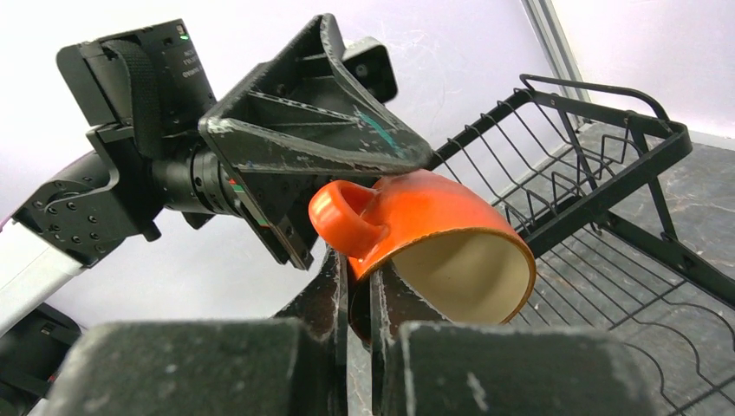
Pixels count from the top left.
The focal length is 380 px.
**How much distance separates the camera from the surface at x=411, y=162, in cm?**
12.2 centimeters

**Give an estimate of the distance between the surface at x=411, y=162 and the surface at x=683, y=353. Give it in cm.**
38.8 centimeters

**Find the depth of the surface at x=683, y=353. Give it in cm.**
34.5 centimeters

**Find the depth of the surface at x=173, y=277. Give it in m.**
0.699 meters

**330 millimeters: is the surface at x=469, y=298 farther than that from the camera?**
No

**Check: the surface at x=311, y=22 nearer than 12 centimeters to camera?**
No

